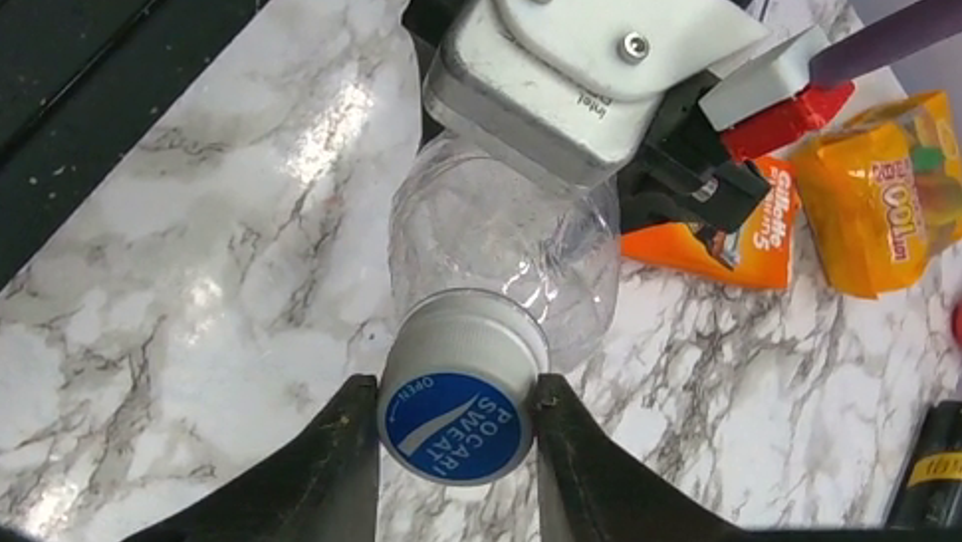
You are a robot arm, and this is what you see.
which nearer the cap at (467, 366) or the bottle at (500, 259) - the cap
